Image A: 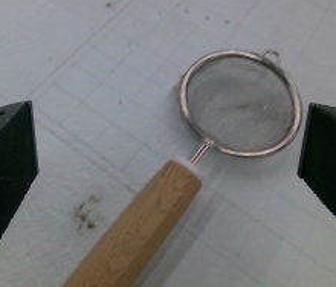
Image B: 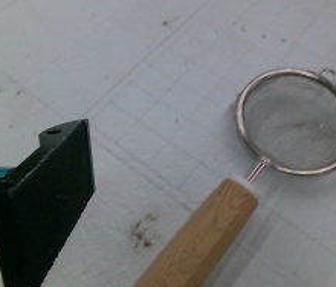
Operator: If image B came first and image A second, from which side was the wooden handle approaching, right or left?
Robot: Right
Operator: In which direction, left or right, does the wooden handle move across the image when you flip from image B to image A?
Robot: Left
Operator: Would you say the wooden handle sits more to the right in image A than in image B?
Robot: No
